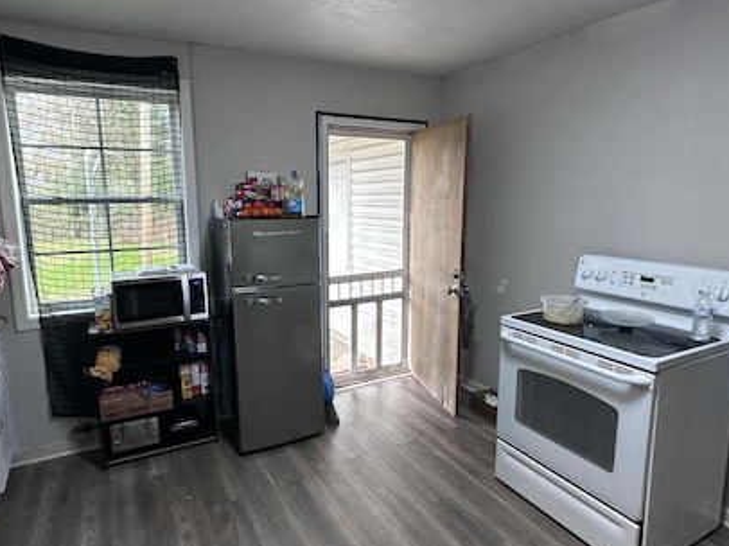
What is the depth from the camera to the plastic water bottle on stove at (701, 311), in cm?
199.5
